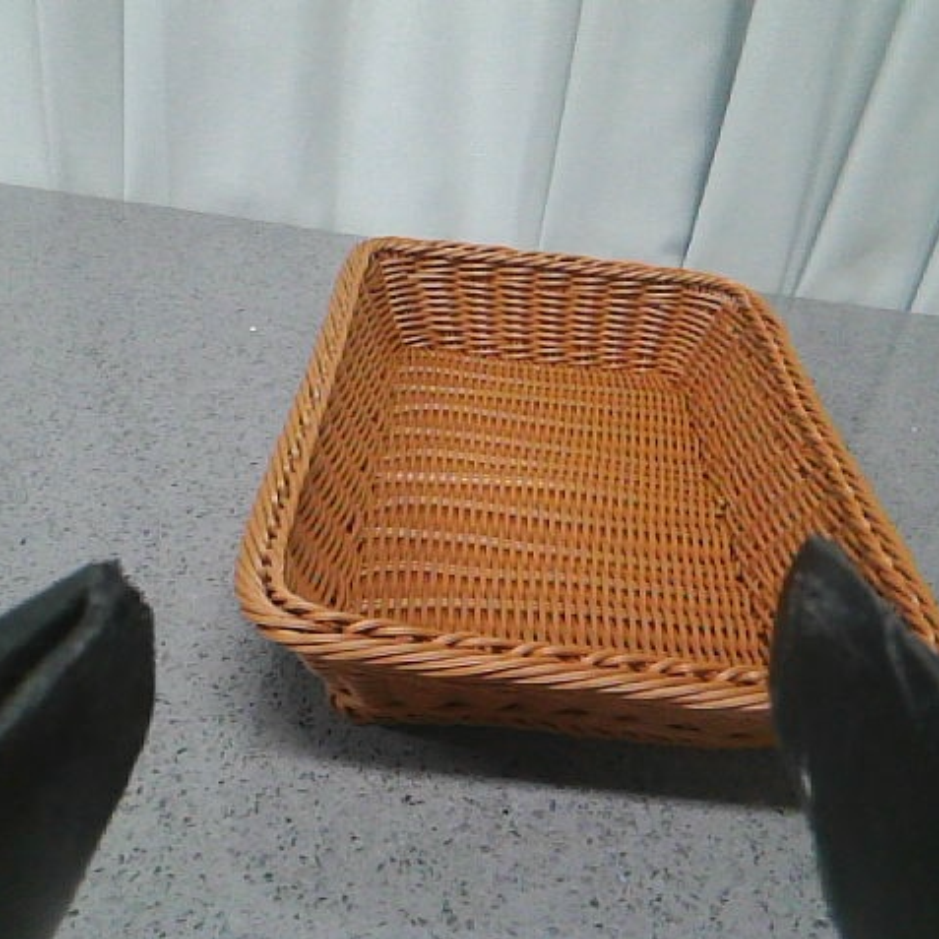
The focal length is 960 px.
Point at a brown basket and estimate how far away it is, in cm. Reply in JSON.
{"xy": [554, 471], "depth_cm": 48.6}
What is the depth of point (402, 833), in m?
0.313
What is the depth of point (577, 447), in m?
0.509
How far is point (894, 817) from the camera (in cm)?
8.2
